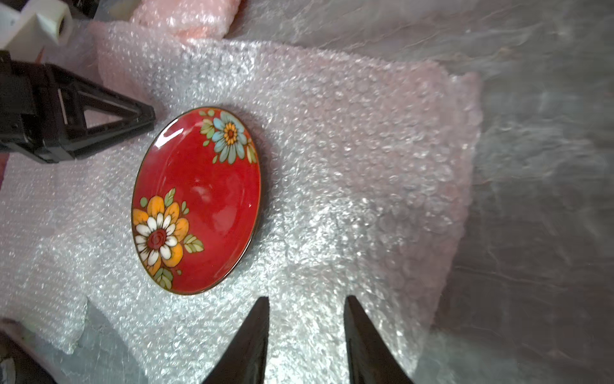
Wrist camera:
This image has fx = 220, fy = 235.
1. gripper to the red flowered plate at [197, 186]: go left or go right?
Left.
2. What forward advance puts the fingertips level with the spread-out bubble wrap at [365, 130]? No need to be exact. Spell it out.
One hundred three millimetres.
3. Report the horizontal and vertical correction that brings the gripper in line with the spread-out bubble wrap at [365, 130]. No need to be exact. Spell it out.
Forty-six millimetres right / fifty-one millimetres up.
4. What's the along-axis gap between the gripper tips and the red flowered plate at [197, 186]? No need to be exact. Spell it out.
One hundred thirty-one millimetres.
